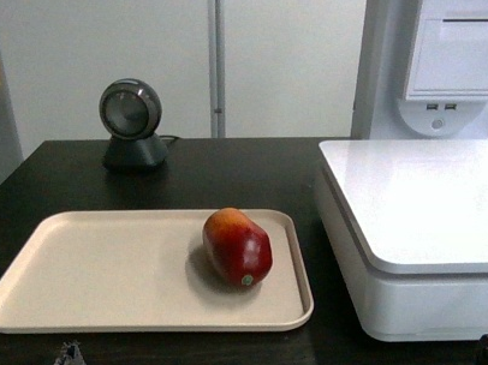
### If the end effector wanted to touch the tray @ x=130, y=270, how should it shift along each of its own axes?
Left 4.5 in / down 8.2 in / forward 13.9 in

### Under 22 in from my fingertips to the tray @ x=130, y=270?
Yes

